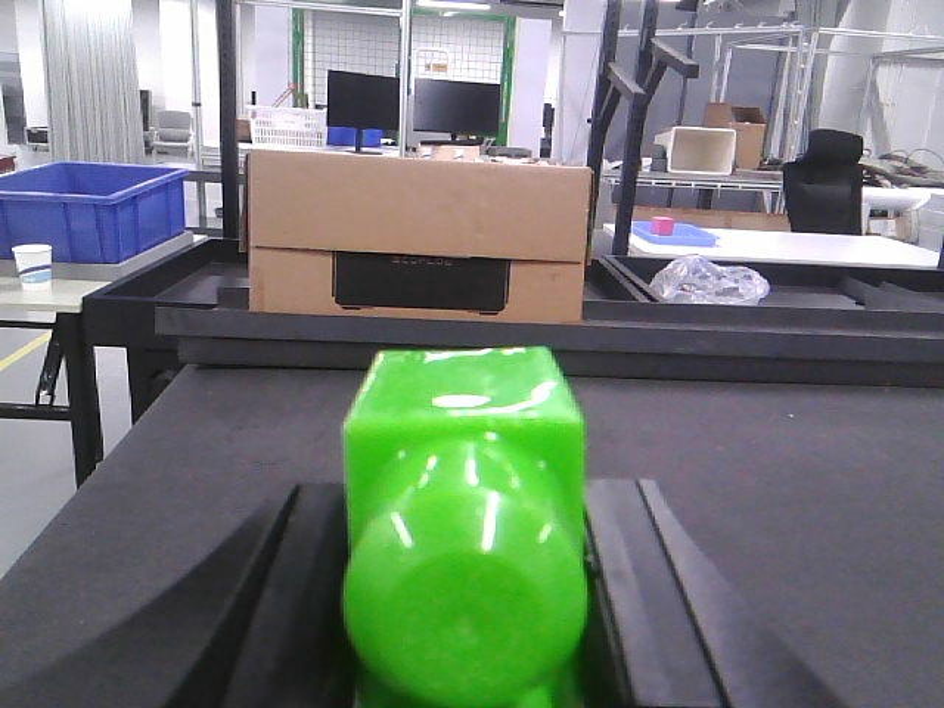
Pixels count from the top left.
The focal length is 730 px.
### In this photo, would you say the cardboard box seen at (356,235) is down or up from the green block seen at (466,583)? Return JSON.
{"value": "up"}

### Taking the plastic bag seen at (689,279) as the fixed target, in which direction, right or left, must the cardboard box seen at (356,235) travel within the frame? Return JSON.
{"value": "right"}

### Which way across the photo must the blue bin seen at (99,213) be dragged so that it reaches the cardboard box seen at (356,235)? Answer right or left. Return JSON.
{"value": "right"}

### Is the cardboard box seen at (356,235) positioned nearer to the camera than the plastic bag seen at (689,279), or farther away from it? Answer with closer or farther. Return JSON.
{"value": "closer"}

